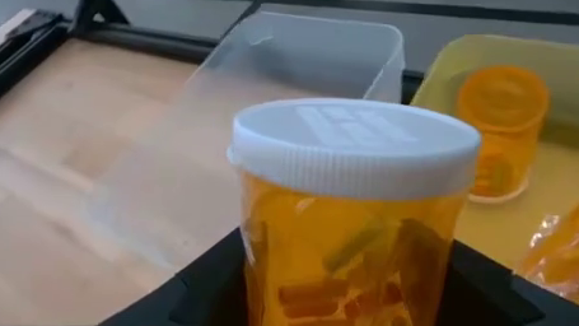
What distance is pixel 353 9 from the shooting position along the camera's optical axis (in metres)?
1.617

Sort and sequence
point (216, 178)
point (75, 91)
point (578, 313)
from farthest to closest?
1. point (75, 91)
2. point (216, 178)
3. point (578, 313)

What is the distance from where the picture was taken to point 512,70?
197mm

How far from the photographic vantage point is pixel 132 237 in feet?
0.983

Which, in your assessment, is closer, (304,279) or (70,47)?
(304,279)

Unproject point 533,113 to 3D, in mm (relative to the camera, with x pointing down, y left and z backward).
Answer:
(-23, -114, -187)

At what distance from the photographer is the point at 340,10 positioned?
1.636 metres

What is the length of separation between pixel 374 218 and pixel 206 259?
0.037m

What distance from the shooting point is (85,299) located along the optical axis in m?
0.278

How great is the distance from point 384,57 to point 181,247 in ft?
0.613

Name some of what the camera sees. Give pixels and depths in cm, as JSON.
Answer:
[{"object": "translucent orange plastic bottle", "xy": [346, 262], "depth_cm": 6.6}]

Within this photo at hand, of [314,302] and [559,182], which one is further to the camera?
[559,182]

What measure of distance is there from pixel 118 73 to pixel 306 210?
17.14 inches

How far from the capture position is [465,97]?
207 mm

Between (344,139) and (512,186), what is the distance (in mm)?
190

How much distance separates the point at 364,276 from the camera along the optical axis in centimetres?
6.7

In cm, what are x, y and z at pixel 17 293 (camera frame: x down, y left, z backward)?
(9.5, 19.7, -29.9)

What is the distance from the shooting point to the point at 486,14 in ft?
4.489
